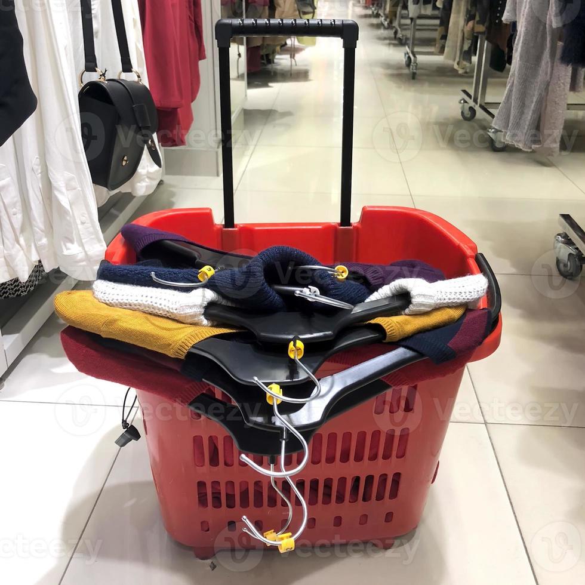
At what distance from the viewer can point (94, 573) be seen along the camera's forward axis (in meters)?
0.77

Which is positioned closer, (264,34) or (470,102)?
(264,34)

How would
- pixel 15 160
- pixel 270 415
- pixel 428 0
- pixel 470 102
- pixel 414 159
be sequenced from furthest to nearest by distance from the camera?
pixel 428 0 > pixel 470 102 > pixel 414 159 > pixel 15 160 > pixel 270 415

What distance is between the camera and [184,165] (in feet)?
7.33

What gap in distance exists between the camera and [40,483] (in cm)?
91

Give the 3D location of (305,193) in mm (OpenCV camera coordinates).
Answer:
(47, -345, 2078)

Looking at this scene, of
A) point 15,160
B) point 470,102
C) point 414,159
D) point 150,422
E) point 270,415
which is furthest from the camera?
point 470,102

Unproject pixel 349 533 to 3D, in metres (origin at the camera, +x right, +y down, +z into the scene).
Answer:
(0.07, 0.31, 0.78)

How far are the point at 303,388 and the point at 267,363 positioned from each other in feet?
0.13

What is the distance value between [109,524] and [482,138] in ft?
7.82

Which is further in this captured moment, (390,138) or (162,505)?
(390,138)

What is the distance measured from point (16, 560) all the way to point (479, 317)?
0.68 meters

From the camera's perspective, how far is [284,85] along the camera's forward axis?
373 centimetres

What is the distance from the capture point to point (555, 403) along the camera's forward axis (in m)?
1.10

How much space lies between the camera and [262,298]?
0.58 meters

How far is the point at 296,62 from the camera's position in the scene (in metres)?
4.39

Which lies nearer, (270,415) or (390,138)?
(270,415)

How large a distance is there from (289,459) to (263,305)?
0.71ft

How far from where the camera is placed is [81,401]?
1.09m

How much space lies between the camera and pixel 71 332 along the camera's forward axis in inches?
23.8

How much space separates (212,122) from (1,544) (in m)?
1.68

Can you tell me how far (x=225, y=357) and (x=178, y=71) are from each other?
1.17 metres

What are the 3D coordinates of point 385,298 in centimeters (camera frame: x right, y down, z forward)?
(10, 1, 62)
